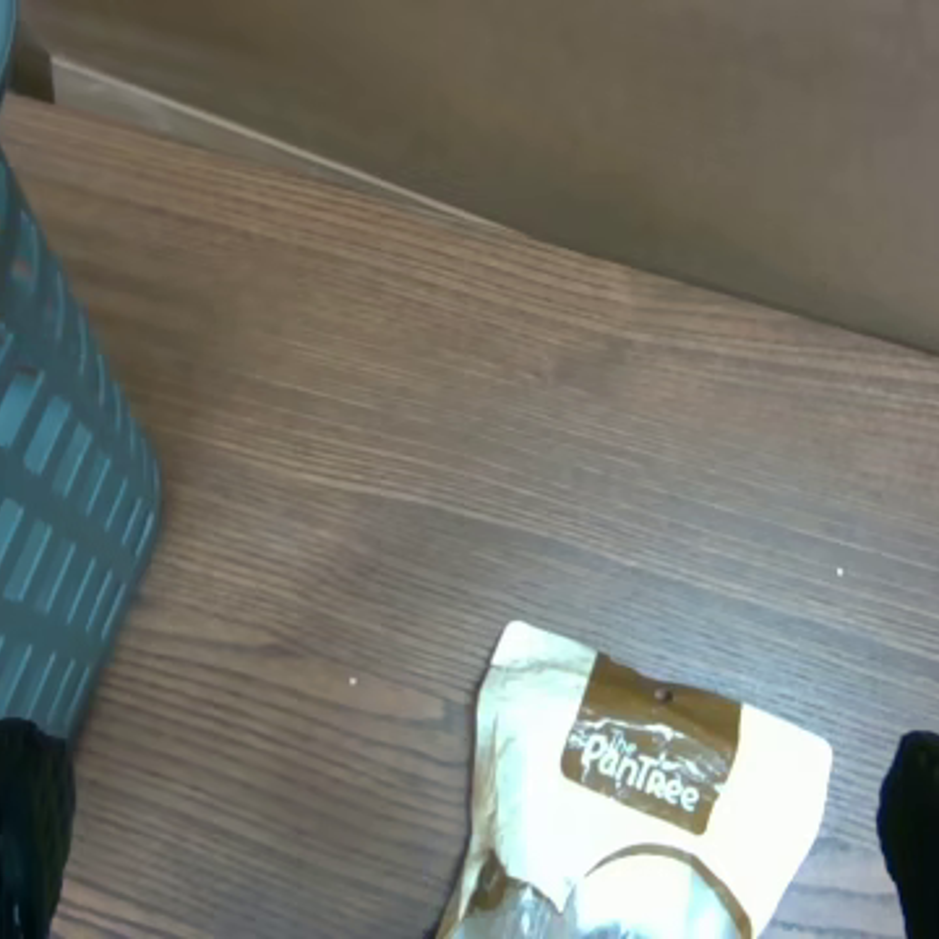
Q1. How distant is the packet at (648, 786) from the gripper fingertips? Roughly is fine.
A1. 0.29 meters

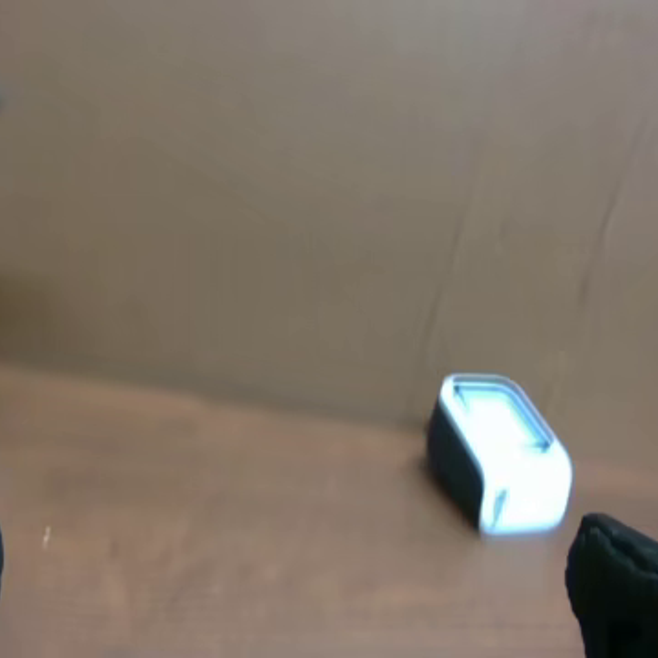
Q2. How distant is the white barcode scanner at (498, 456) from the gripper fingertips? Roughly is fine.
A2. 0.44 meters

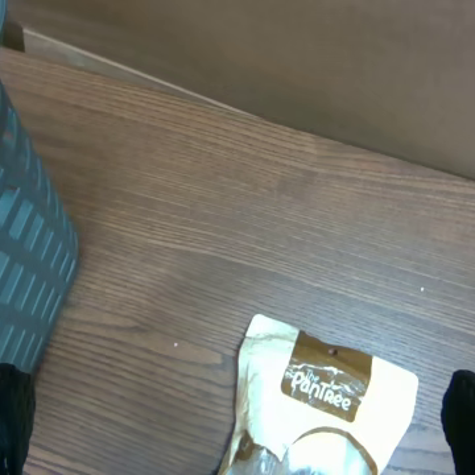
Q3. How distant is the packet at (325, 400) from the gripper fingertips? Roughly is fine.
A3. 0.29 meters

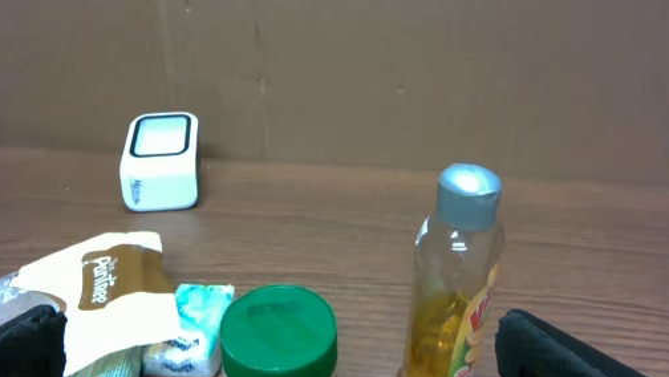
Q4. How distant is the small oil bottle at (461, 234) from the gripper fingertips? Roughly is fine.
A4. 0.15 meters

